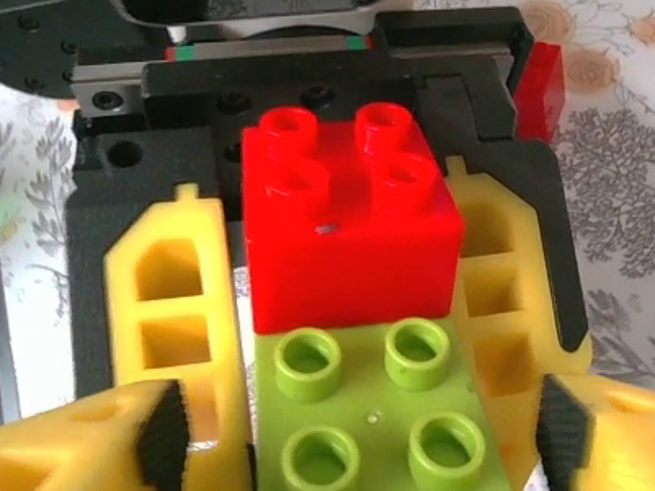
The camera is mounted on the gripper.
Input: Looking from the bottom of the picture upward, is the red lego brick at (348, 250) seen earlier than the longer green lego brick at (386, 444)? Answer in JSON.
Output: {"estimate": "no"}
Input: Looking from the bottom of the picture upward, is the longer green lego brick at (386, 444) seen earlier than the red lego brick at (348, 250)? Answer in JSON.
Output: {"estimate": "yes"}
